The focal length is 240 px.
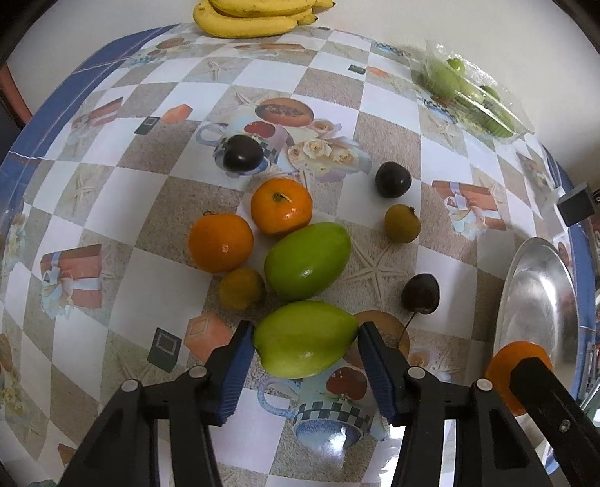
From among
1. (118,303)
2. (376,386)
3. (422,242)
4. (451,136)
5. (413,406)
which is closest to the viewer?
(413,406)

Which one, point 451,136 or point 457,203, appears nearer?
point 457,203

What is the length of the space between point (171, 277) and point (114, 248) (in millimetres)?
57

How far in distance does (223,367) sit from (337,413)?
0.089 m

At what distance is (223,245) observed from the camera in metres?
0.120

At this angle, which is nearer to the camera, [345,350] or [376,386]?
[376,386]

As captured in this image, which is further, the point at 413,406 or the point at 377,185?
the point at 377,185

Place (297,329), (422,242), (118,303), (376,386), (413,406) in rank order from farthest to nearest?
(422,242) > (118,303) > (297,329) > (376,386) > (413,406)

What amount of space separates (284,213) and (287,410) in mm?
117

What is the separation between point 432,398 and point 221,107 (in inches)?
9.89

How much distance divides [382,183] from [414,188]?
1.57 inches

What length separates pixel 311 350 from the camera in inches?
3.91

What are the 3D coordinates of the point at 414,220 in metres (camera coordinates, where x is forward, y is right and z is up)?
(0.147, 0.076, 0.016)

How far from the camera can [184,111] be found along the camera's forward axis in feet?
0.616

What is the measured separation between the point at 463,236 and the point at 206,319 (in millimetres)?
210

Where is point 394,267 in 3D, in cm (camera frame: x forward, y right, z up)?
(15.8, 6.5, -1.6)

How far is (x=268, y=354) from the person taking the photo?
0.331ft

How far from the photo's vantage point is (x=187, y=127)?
0.594 feet

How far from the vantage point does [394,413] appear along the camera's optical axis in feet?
0.191

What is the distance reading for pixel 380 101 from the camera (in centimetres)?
21.6

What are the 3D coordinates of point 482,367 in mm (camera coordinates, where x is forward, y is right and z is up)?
(138, 153, -99)

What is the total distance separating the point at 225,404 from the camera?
0.065 metres

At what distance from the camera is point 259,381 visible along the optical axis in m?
0.123
